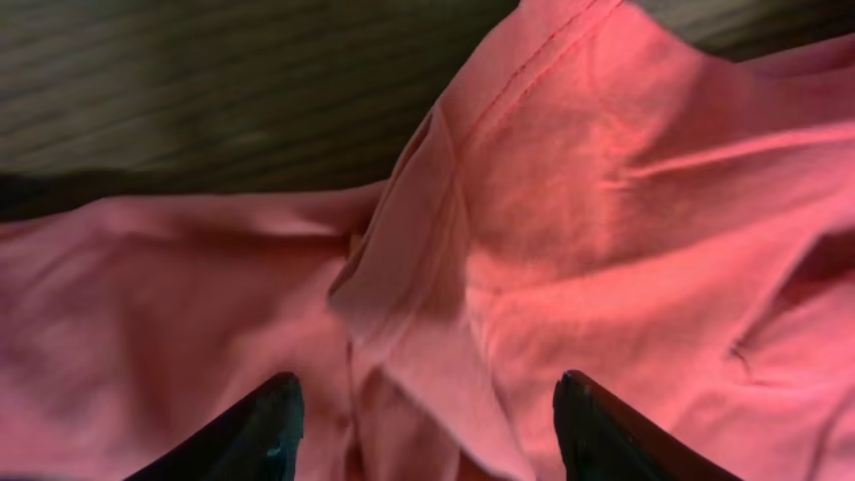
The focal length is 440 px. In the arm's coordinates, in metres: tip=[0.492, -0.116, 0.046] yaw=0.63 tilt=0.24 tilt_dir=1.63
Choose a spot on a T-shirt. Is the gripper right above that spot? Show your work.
T-shirt: pixel (601, 233)
Where the gripper would land: (411, 318)
Gap right in the picture ≈ 0.061 m
Gap up in the picture ≈ 0.025 m
Picture right, in the arm's axes = (cos(yaw), sin(yaw)) = (cos(0.63), sin(0.63)) = (0.808, 0.589)
Picture up, in the arm's axes = (-sin(yaw), cos(yaw)) = (-0.589, 0.808)
Move = gap right * picture right + gap up * picture up = 0.061 * (0.808, 0.589) + 0.025 * (-0.589, 0.808) = (0.035, 0.056) m
New position = tip + move = (0.492, -0.116) + (0.035, 0.056) = (0.527, -0.060) m
Distance to move = sqrt(0.035^2 + 0.056^2) = 0.066 m
Lined up (within 0.02 m)? 0.066 >= 0.02, so no
